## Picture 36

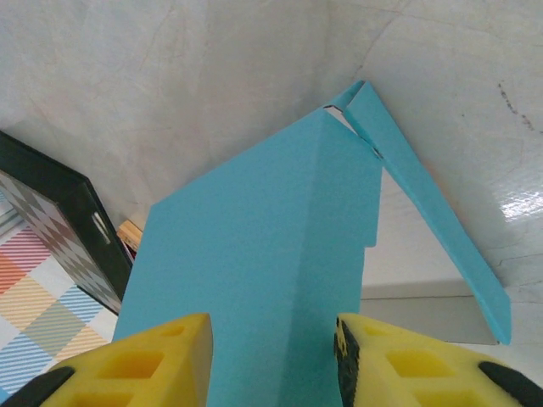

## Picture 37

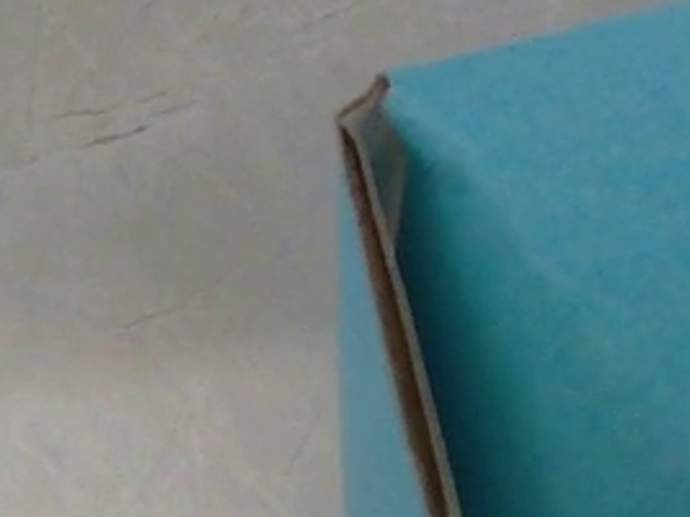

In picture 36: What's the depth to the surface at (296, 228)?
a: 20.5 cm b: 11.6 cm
b: 11.6 cm
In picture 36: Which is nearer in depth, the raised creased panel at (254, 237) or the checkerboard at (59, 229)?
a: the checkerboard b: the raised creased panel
b: the raised creased panel
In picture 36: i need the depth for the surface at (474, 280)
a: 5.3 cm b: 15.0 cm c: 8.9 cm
b: 15.0 cm
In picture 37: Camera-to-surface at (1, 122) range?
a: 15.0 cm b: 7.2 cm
a: 15.0 cm
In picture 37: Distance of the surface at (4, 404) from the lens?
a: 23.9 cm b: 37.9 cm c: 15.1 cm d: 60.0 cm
c: 15.1 cm
